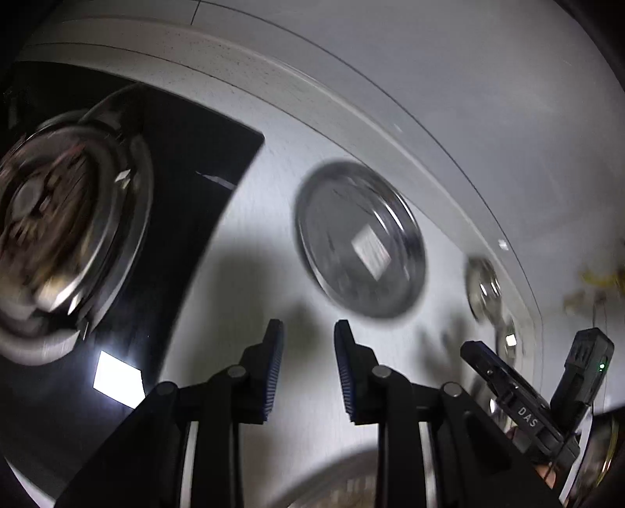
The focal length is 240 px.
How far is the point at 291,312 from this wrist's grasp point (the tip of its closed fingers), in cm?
5.9

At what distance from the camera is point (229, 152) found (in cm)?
19.5

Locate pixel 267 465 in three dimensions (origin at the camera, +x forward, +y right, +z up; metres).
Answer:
(0.138, -0.034, -0.160)

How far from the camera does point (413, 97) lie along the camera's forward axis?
0.189 metres

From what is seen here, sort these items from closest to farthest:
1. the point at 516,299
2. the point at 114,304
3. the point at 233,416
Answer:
1. the point at 233,416
2. the point at 114,304
3. the point at 516,299

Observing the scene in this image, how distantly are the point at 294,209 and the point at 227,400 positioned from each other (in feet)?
0.588

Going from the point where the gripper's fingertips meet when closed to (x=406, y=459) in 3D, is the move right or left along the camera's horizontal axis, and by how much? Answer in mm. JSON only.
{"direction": "right", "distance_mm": 23}

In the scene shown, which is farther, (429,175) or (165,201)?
(429,175)

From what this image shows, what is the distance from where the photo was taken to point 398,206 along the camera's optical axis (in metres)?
0.279

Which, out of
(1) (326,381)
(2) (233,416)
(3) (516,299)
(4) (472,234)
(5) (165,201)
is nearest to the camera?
(2) (233,416)

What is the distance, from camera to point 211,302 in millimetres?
158

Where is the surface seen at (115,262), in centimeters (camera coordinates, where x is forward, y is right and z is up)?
(12.4, -13.2, 0.1)

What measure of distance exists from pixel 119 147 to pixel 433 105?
0.298 m

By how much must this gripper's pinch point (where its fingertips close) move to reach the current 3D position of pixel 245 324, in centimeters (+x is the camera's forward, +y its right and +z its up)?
(3.6, -4.6, -0.9)

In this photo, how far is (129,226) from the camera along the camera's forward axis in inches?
5.32

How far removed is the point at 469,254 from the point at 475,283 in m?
0.057

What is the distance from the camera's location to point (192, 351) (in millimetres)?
141

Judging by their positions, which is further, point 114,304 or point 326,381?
point 326,381

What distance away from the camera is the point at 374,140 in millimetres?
248

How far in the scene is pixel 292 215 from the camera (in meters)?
0.213

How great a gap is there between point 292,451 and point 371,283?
0.176 m

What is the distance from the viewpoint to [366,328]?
0.222m

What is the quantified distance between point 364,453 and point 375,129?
13.69 inches

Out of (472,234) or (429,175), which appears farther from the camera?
(472,234)

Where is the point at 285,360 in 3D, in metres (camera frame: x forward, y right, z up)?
(0.173, -0.019, -0.074)

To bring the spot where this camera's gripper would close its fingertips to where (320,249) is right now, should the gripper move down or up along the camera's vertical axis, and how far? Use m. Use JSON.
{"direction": "up", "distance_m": 0.047}

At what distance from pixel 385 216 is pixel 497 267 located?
0.313m
